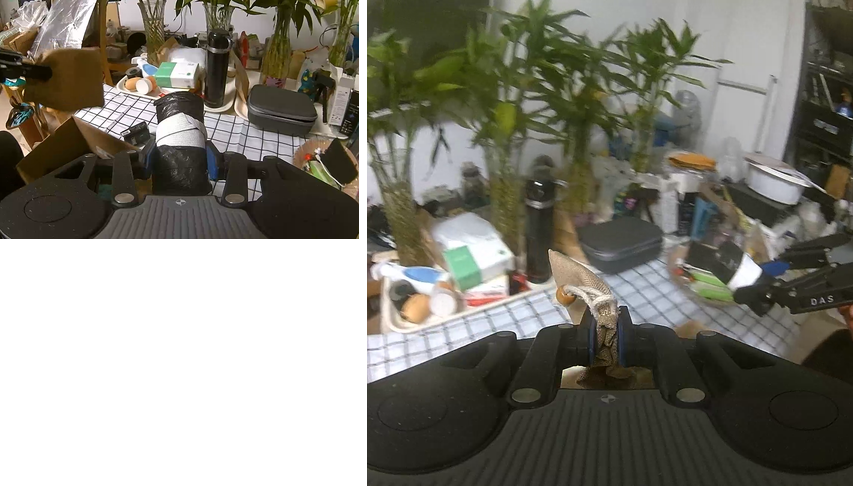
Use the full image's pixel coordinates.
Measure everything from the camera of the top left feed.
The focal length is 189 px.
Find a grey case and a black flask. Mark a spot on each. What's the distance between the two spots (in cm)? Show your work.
Grey case: pixel (281, 111), depth ≈ 44.2 cm
Black flask: pixel (217, 68), depth ≈ 51.1 cm
Difference across the image ≈ 19.9 cm
Depth difference = 51.1 − 44.2 = 6.9 cm
Straight-line distance = √(difference across the image² + depth difference²) = √(19.9² + 6.9²) = 21.1 cm
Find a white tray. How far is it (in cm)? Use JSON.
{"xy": [130, 92], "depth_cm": 66.5}
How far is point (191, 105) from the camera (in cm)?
14.1
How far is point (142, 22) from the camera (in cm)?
129.9
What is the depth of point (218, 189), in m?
0.367
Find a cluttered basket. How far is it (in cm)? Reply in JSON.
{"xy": [326, 161], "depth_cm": 35.1}
